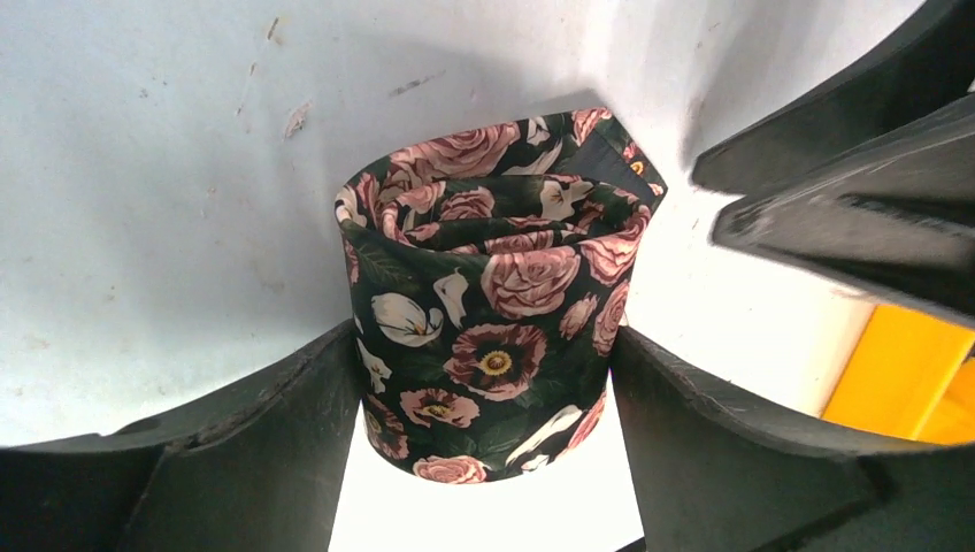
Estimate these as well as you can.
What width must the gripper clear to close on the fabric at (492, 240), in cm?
about 6.8 cm
